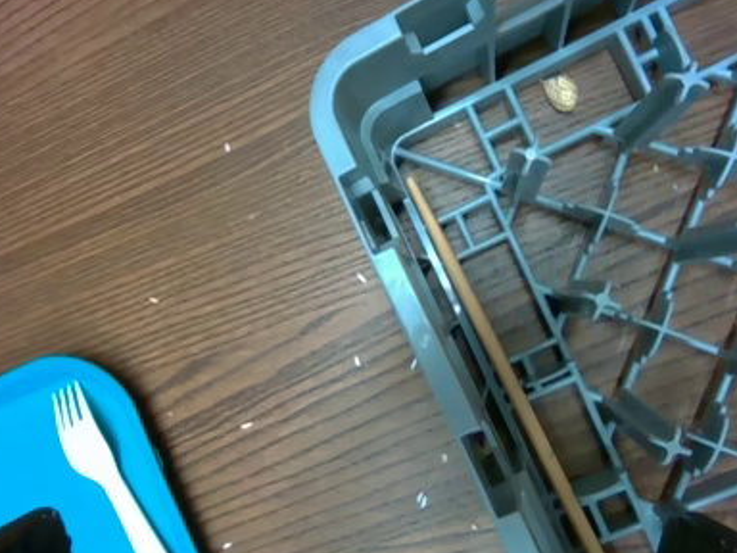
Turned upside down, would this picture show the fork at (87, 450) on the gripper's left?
No.

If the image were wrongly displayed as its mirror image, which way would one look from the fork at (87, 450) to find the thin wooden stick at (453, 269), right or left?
Left.

